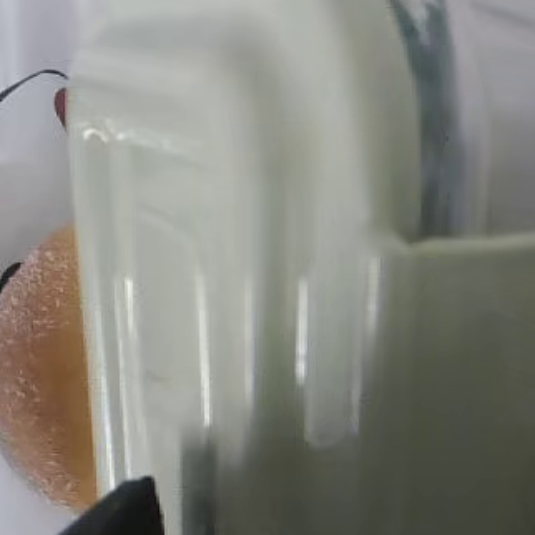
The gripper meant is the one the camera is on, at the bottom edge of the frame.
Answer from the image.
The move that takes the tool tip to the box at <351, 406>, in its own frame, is 0.3 cm left, 3.5 cm up and 2.7 cm back.
